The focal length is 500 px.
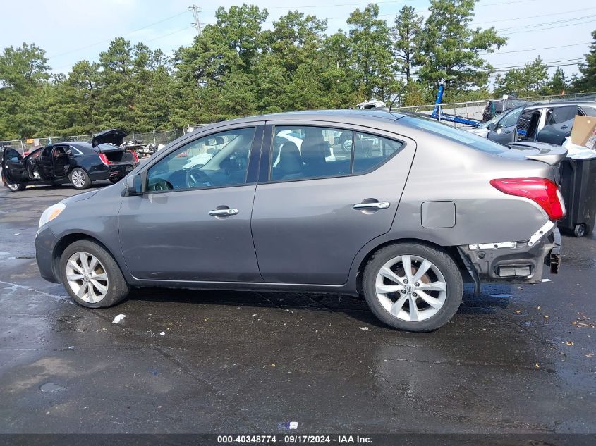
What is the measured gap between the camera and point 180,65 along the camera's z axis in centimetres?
4684

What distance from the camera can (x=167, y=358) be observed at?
3.82m

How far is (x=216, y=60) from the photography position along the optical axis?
152 ft

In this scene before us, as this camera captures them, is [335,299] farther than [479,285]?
Yes

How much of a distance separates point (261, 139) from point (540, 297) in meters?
2.96

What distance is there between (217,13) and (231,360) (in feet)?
165

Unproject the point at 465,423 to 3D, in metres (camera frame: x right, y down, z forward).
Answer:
(0.95, 1.14, 2.82)

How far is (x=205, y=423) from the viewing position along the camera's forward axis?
9.70ft

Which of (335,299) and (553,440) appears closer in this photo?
(553,440)

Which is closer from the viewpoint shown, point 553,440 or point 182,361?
point 553,440

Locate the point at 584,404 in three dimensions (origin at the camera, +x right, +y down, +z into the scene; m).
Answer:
(1.68, 1.07, 2.91)

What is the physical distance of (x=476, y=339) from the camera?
385 cm

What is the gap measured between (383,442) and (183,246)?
244cm

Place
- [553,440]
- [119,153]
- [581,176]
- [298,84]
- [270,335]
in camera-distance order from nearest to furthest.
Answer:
1. [553,440]
2. [270,335]
3. [581,176]
4. [119,153]
5. [298,84]

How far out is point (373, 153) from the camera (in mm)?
3936

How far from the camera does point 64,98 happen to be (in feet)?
185

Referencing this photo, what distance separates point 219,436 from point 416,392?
1254 mm

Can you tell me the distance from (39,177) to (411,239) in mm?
16083

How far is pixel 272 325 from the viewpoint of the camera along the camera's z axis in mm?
4328

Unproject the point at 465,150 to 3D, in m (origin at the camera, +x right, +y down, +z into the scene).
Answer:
(1.28, -0.55, 3.78)

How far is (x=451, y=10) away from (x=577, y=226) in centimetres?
4404

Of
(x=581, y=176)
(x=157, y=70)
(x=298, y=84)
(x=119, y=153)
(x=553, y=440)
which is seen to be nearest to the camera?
(x=553, y=440)

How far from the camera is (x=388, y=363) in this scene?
353 cm
